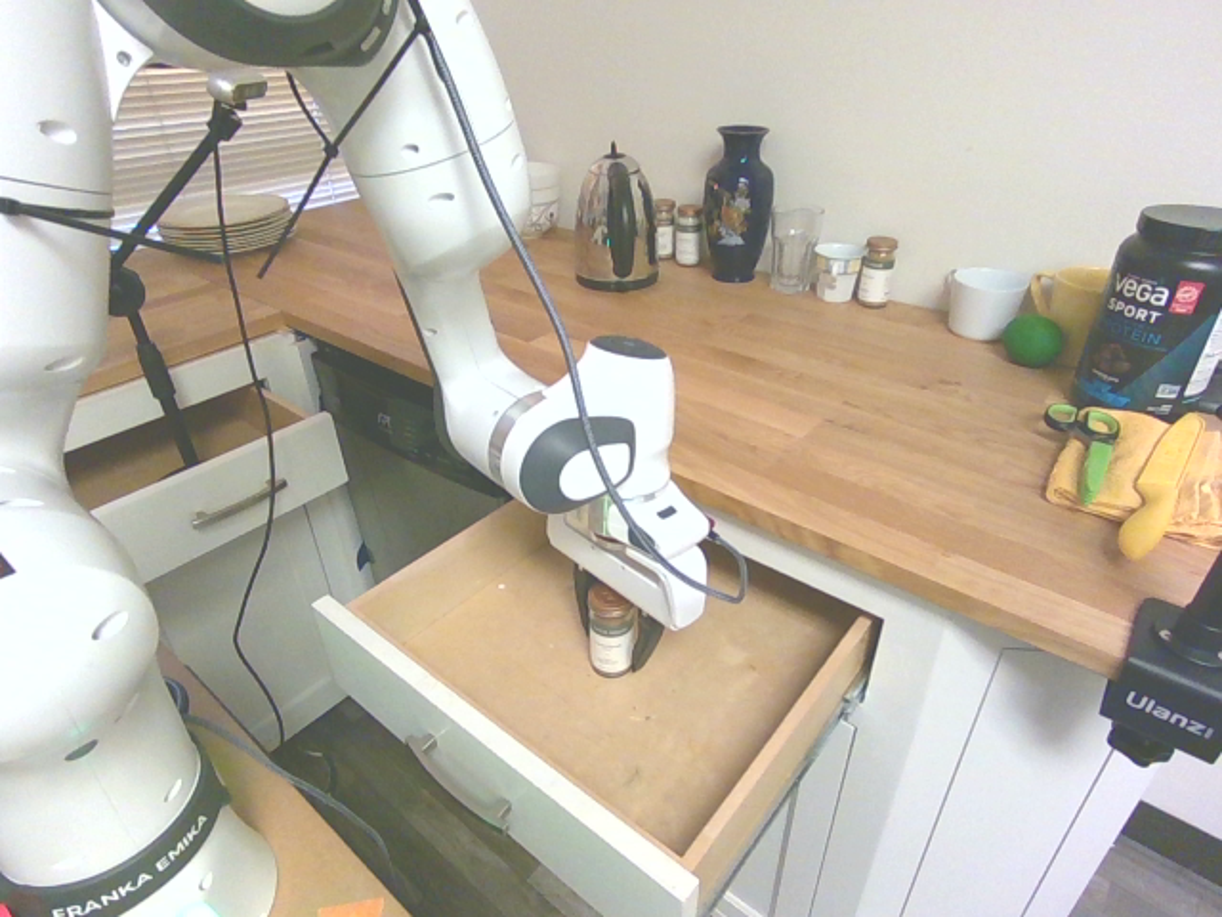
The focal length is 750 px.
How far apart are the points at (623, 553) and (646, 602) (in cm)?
5.2
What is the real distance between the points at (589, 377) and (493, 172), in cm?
20.7
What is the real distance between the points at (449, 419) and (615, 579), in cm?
23.0
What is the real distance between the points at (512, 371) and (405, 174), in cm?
25.1
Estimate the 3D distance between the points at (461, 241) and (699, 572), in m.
0.368
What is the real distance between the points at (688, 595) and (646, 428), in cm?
15.8
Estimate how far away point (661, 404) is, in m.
0.639
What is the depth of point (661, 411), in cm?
64.2
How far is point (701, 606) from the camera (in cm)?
69.3
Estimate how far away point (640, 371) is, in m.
0.617
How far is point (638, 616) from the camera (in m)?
0.740
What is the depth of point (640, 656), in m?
0.759
